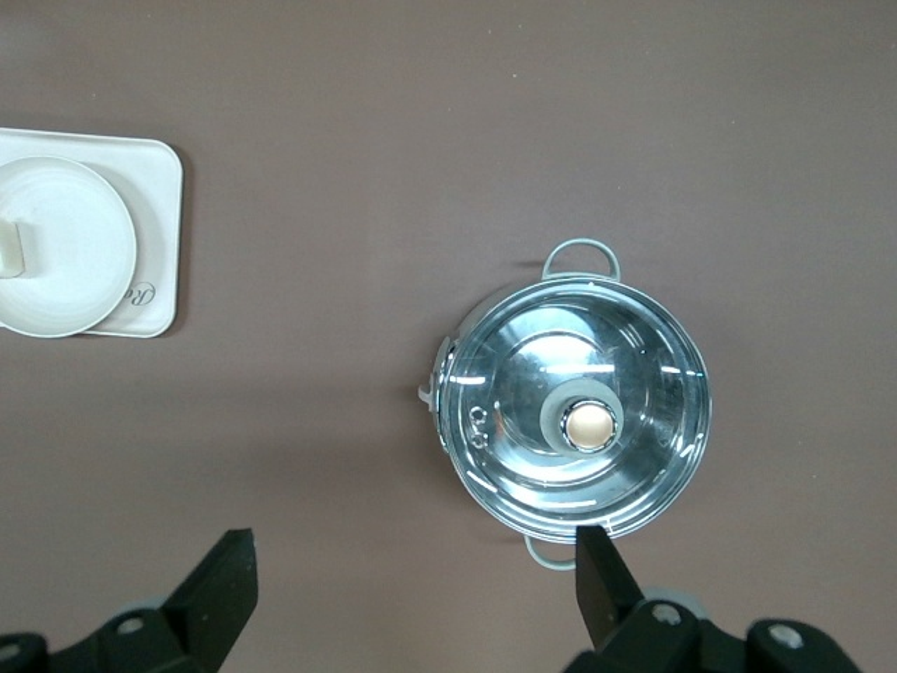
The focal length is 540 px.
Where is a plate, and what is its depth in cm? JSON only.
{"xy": [70, 216], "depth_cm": 60.5}
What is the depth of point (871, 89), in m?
0.590
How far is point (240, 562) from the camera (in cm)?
13.8
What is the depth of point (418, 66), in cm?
59.4
